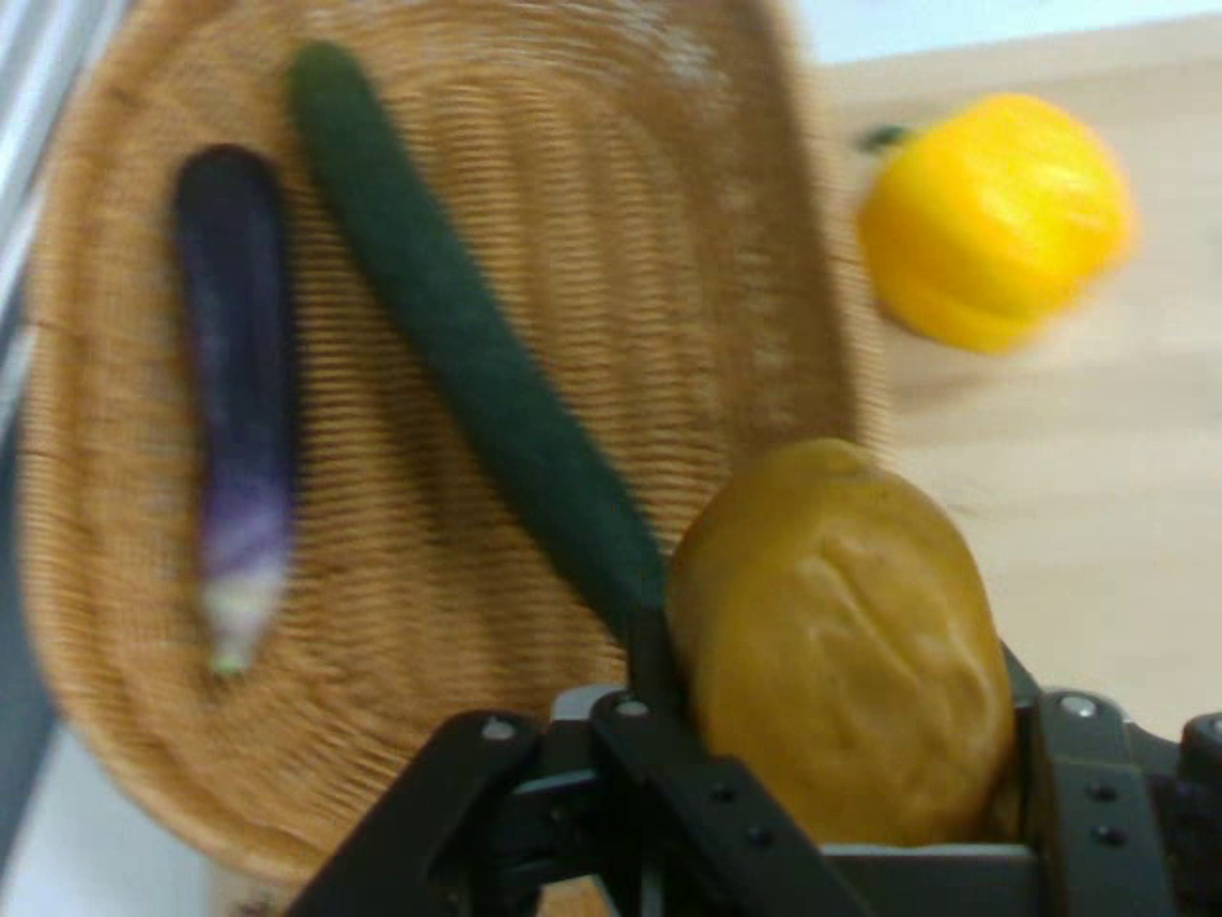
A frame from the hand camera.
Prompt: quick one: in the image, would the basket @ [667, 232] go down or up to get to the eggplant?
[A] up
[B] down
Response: [B] down

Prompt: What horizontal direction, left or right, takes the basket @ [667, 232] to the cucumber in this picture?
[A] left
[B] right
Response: [A] left

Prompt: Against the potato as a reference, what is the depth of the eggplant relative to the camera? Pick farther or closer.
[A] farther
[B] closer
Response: [A] farther

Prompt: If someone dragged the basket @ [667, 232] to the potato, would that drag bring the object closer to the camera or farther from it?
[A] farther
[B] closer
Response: [B] closer

